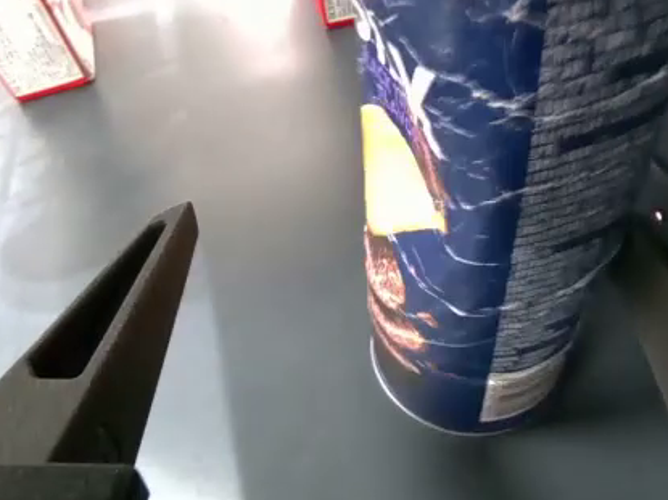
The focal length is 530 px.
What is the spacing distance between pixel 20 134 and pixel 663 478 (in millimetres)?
361

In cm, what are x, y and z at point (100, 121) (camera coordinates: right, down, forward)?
(-13.9, -7.7, 32.0)

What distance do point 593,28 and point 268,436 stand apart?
16.2 cm

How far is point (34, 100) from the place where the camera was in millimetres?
347

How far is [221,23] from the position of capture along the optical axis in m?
0.38

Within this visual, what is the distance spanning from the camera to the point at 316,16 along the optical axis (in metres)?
0.37

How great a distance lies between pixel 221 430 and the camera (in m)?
0.19

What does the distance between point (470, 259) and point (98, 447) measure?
72mm

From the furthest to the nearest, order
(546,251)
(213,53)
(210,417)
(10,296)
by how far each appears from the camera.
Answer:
(213,53) > (10,296) > (210,417) > (546,251)

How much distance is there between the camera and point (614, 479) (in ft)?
0.52

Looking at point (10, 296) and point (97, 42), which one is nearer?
point (10, 296)

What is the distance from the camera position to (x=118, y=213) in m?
0.27

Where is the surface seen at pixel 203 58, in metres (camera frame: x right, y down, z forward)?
(-0.086, -0.128, 0.352)

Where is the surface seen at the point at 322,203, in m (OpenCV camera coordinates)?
(-0.005, -0.022, 0.251)

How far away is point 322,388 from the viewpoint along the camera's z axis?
0.19 metres

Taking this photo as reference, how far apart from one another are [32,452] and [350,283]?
15.8 cm

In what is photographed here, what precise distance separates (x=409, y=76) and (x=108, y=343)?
2.49 inches

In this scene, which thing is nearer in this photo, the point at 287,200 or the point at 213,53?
the point at 287,200

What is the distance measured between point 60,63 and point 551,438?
34.3 centimetres

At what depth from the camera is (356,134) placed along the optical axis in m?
0.28

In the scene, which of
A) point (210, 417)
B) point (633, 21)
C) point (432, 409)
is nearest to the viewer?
point (633, 21)

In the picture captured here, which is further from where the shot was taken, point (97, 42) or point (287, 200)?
point (97, 42)

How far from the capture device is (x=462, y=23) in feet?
0.23
